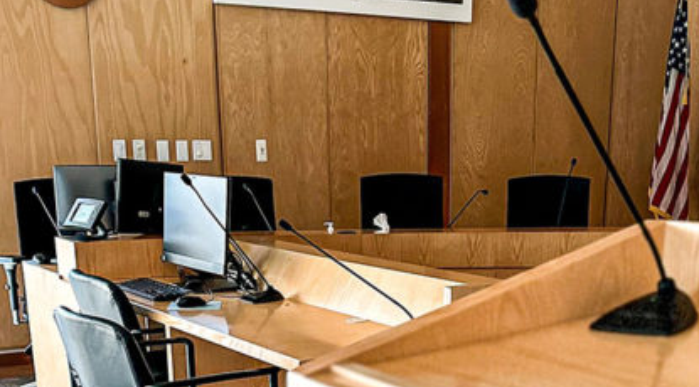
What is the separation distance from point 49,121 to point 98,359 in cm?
232

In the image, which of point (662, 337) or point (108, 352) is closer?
point (662, 337)

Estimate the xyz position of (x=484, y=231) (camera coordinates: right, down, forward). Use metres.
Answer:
(0.60, 0.17, 3.19)

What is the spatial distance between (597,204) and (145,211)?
351cm

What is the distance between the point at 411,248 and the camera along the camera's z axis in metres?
3.08

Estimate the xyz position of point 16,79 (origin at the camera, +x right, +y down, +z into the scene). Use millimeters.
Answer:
(-1710, -590, 3864)

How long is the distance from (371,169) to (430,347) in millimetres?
4004

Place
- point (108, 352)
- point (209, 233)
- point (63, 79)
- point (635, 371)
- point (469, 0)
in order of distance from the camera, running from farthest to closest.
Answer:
point (469, 0) > point (63, 79) > point (209, 233) > point (108, 352) > point (635, 371)

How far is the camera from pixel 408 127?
4.78 m

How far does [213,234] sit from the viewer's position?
269cm

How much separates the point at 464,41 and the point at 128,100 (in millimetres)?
2183

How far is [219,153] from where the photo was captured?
4.32 meters

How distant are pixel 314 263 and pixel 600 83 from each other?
352 centimetres

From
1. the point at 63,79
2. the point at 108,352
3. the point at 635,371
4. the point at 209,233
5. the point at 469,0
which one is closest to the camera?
the point at 635,371

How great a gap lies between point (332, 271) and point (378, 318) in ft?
0.85

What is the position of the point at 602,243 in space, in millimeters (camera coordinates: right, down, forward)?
(309, 61, 860)

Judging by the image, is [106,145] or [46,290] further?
[106,145]

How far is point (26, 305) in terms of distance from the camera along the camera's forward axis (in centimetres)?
370

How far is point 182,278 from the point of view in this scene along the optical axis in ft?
9.93

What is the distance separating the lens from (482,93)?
4911mm

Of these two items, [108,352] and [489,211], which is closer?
[108,352]

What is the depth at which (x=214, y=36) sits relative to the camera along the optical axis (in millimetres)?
4219

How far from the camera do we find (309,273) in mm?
2577
